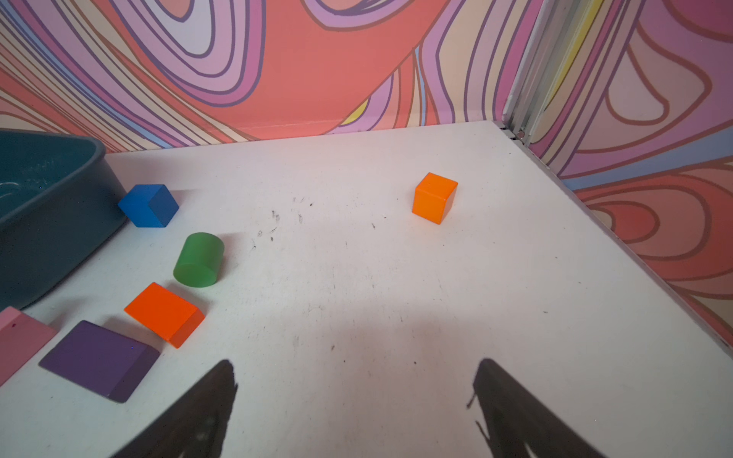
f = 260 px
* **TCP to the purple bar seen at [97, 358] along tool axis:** 4.9 centimeters
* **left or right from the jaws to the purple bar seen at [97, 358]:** Left
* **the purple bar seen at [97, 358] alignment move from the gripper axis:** 16.7 centimeters to the left and 5.6 centimeters down
